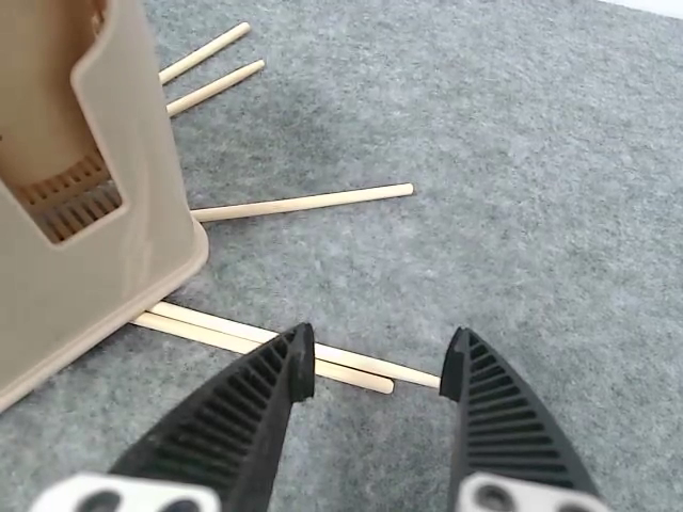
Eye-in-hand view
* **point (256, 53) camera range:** 28.7 cm
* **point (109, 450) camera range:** 16.4 cm
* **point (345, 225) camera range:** 22.3 cm
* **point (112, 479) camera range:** 7.4 cm
